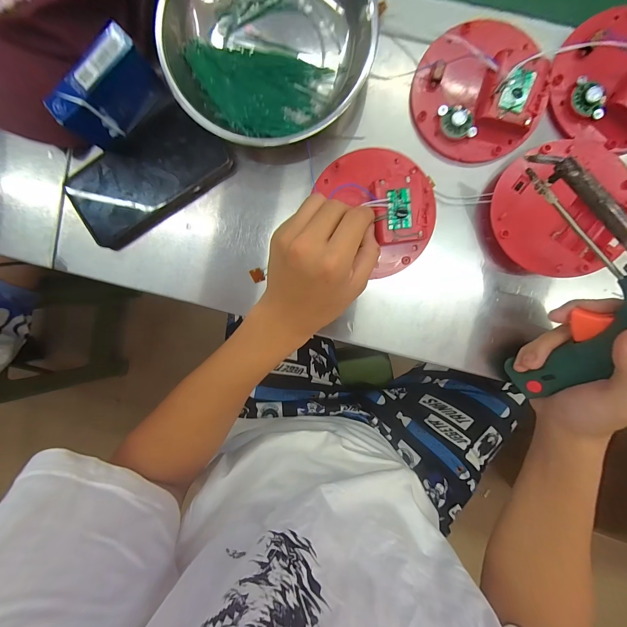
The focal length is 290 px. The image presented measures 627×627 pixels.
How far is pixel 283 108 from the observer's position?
0.288 m

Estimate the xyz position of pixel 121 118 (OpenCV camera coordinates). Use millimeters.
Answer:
(-183, -187, 280)

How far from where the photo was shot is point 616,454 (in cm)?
75.6

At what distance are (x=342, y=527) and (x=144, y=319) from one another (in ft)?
3.514

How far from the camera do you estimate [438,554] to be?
0.304 meters

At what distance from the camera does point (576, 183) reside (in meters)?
0.201

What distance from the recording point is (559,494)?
27.1 centimetres

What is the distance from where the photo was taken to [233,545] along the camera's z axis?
229 millimetres

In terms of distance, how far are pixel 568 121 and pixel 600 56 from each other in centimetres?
5.7

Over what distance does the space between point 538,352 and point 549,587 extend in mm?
241

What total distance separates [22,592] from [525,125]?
0.498m

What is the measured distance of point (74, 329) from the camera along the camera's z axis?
45.88 inches

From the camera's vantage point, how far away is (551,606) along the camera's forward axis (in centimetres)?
28.5

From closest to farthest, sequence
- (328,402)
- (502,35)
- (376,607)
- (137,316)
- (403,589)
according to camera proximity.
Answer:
(376,607) < (403,589) < (502,35) < (328,402) < (137,316)

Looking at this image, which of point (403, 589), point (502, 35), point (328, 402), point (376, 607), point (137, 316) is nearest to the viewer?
point (376, 607)

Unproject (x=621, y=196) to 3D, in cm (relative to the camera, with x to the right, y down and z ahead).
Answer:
(28.1, -10.6, 26.6)

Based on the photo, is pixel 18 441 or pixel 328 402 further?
pixel 18 441

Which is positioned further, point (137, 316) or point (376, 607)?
point (137, 316)

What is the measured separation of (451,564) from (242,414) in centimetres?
30.8

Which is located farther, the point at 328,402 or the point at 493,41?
the point at 328,402

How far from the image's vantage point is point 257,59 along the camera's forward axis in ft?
0.923

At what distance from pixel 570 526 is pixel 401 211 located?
330mm

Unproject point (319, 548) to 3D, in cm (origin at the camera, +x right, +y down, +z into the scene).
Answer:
(0.4, 17.7, 21.9)
